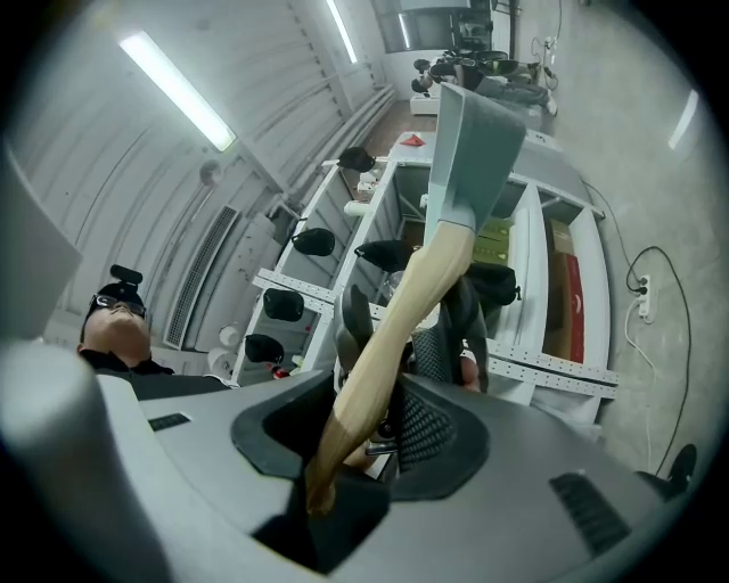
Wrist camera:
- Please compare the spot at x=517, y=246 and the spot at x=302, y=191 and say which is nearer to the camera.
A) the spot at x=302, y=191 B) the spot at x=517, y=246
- B
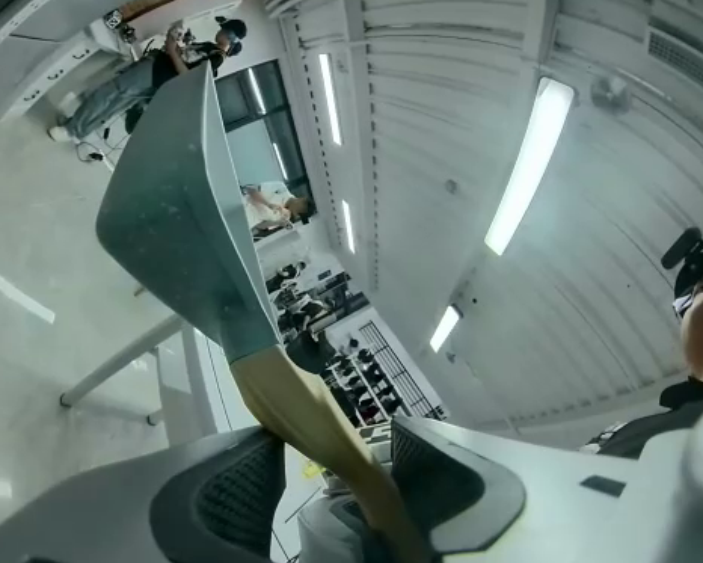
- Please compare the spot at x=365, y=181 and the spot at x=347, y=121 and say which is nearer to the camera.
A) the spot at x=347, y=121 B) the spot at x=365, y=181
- A
